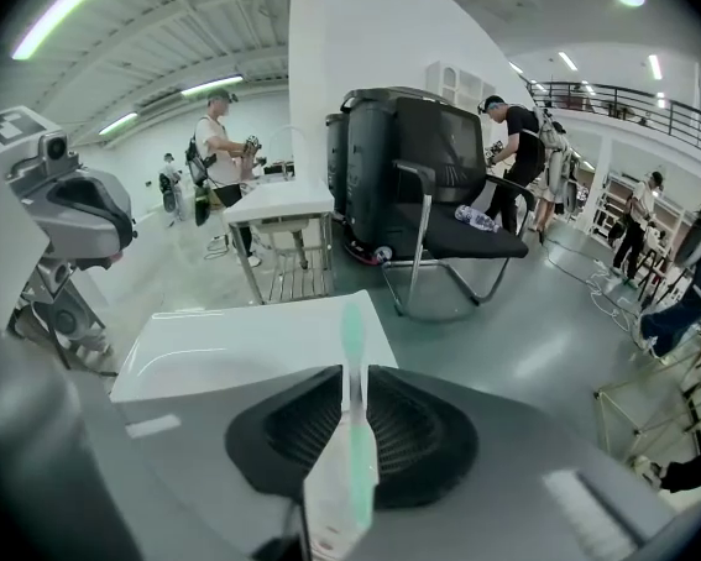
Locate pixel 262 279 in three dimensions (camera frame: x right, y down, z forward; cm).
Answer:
(-80.0, -0.4, 163.2)

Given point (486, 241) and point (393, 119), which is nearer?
point (486, 241)

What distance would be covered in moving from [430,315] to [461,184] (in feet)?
2.253

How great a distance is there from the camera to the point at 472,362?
2.192 ft

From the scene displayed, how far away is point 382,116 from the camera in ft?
2.419

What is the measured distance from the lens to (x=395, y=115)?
27.86 inches

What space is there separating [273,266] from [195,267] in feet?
3.348

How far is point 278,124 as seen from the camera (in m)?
3.246

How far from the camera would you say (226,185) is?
1.413 m

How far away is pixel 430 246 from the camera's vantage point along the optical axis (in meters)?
0.562

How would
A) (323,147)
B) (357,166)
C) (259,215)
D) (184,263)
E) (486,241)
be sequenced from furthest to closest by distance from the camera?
(184,263)
(323,147)
(357,166)
(259,215)
(486,241)

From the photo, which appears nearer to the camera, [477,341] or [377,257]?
[477,341]

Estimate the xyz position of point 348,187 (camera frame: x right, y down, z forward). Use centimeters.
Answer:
(-2.1, -66.7, 125.7)

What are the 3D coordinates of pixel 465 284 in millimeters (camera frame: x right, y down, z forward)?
(699, 28, 1029)

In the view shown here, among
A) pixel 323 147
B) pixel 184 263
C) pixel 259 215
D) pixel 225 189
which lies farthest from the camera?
pixel 184 263

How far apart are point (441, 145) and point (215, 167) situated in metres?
1.750

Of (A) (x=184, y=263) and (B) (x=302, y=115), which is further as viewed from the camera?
(A) (x=184, y=263)

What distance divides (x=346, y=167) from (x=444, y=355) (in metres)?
1.419

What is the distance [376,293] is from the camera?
1012 mm

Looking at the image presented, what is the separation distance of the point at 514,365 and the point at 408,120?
3.994 feet

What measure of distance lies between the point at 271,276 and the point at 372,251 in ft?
3.343

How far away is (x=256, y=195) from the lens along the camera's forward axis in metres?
0.900

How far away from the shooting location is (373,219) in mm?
1066
